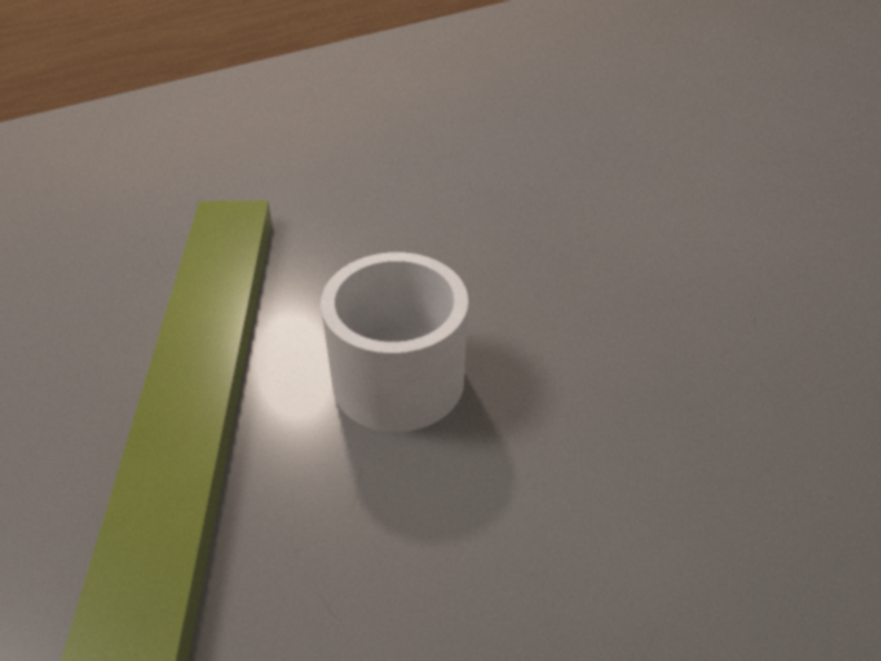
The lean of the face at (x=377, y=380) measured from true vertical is 1°.
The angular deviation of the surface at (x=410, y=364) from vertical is 0°.
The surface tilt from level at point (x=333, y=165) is 0°.
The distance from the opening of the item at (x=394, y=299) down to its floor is 3.0 cm.
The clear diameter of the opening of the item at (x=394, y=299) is 3.7 cm.
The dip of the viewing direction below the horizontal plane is 45°.
